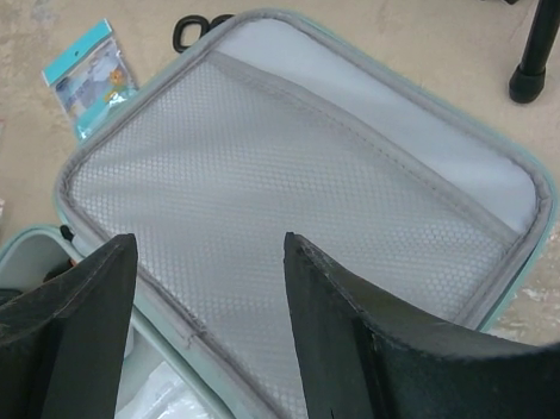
The lateral shift required before the jaws line up with the blue-topped packet is one hundred three millimetres to the left.
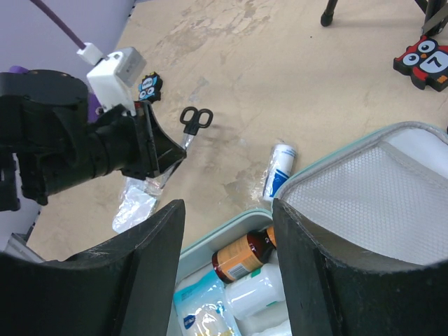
The lateral shift required before the jaws line up with the white bottle located at (259, 290) is thirty-six millimetres to the right.
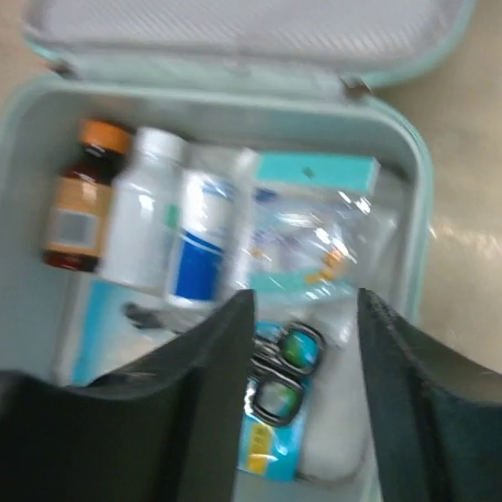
The lateral shift required before the jaws line up with the white plastic bottle located at (144, 208) is one hundred millimetres to the left.
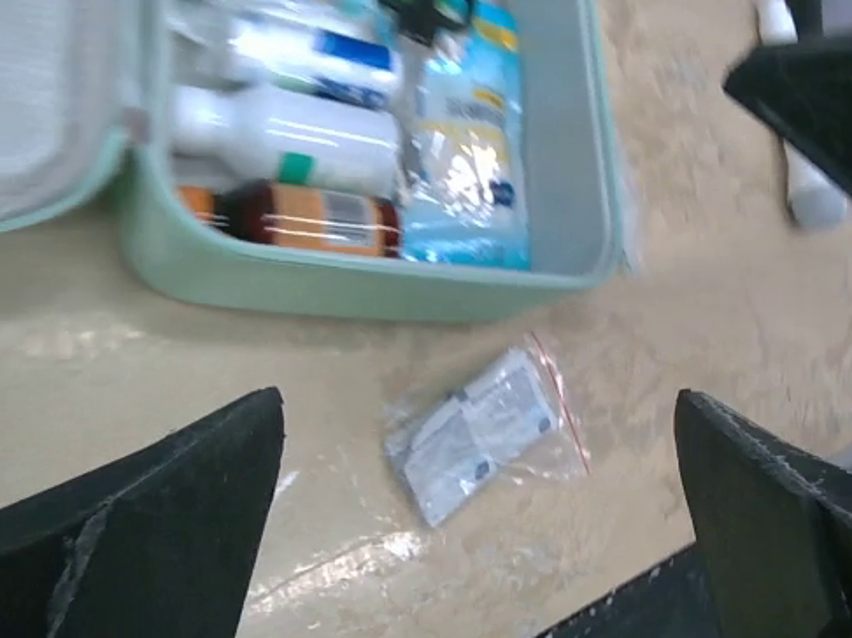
The lateral shift required before the jaws line up with the scissors is thirty-nine millimetres to the left.
